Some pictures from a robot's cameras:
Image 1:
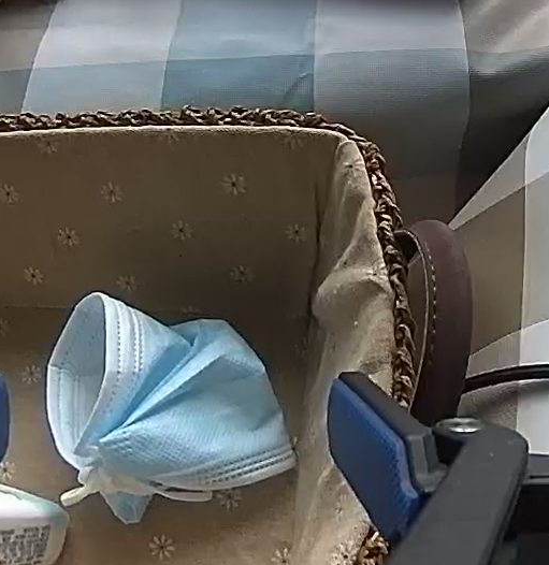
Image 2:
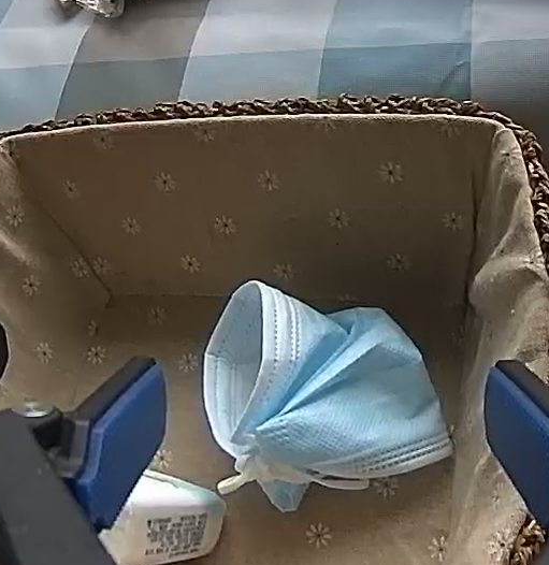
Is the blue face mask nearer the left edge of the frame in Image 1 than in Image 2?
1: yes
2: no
1
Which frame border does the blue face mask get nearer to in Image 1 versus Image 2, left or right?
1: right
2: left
2
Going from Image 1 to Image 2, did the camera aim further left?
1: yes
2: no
1
